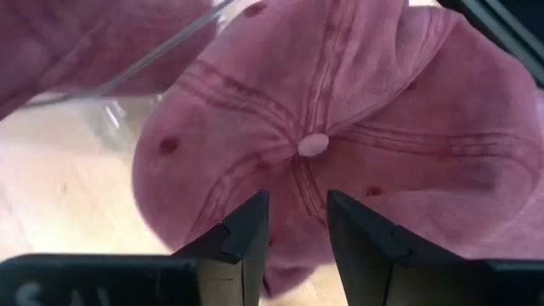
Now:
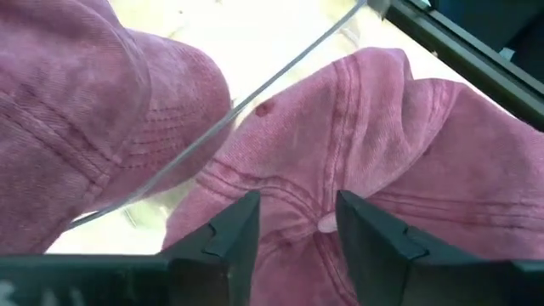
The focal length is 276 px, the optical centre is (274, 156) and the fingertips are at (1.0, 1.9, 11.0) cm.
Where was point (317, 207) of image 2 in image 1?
[299, 127]
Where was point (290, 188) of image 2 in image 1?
[273, 107]
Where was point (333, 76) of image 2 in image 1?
out of view
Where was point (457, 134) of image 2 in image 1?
[445, 68]
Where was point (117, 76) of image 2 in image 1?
out of view
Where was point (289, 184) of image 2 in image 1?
[273, 102]
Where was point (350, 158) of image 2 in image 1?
[338, 75]
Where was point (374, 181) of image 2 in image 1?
[359, 105]
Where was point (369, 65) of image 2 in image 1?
out of view
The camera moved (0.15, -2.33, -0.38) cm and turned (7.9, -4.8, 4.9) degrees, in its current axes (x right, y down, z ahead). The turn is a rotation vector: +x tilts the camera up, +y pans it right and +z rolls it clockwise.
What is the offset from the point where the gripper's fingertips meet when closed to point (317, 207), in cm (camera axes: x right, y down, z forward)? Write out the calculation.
Match in image 1: (299, 127)
Lens distortion: small
With the camera's turn undone = (299, 127) rotated by (-7.9, 4.8, -4.9) degrees = (321, 162)
Disparity in y = 162 - 207 = -45 px
Pixels from centre = 162 - 156 = 6 px
Depth = (focal length * move down - pixels from centre * move ahead) / disparity = (276 * (-2.33) - 6 * (-0.38)) / (-45) = (-643.08 - (-2.28)) / (-45) = -640.8 / (-45) = 14.2 cm
Right of the camera = (x - centre x) * depth / focal length = (317 - 274) * 14.2 / 276 = 2.2 cm
Down from the camera = (y - centre y) * depth / focal length = (207 - 156) * 14.2 / 276 = 2.6 cm
From the fingertips = (right, down, depth) - fingertips = (2.2, 2.6, 14.2) - (1.0, 1.9, 11.0) = (1.2, 0.7, 3.2) cm
Would closing now pinch that exact spot? no
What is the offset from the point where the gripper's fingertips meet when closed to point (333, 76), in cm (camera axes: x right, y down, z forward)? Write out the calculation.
Match in image 1: out of view, so can't triangulate
Estimated depth ≈ 13.1 cm
Right of the camera = (x - centre x) * depth / focal length = (333 - 274) * 13.1 / 276 = 2.8 cm
Down from the camera = (y - centre y) * depth / focal length = (76 - 156) * 13.1 / 276 = -3.8 cm
From the fingertips = (right, down, depth) - fingertips = (2.8, -3.8, 13.1) - (1.0, 1.9, 11.0) = (1.8, -5.7, 2.1) cm
Would closing now pinch that exact spot? no
